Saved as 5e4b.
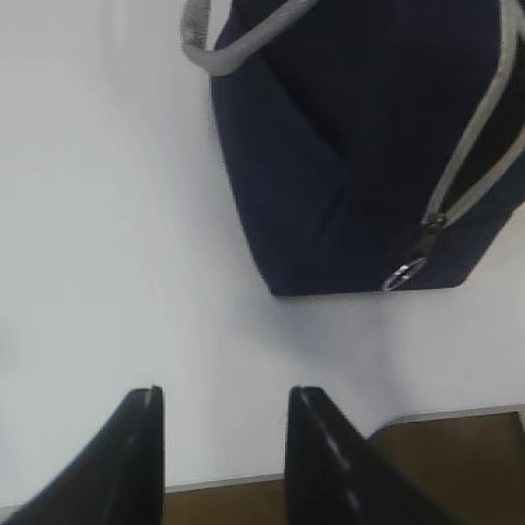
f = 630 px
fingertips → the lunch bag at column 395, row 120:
220 millimeters
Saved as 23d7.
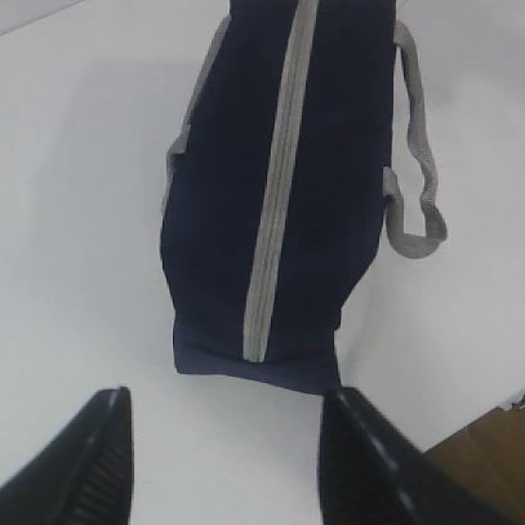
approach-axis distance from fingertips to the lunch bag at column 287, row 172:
248 millimeters
